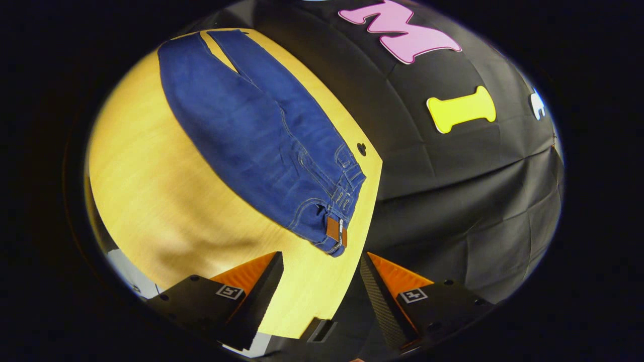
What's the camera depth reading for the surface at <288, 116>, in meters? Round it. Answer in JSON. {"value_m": 0.31}
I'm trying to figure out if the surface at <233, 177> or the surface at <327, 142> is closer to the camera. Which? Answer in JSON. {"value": "surface at <233, 177>"}
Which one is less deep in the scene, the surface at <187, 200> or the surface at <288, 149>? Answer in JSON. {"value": "surface at <187, 200>"}
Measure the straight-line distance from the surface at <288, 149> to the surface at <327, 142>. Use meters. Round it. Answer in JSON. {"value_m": 0.14}
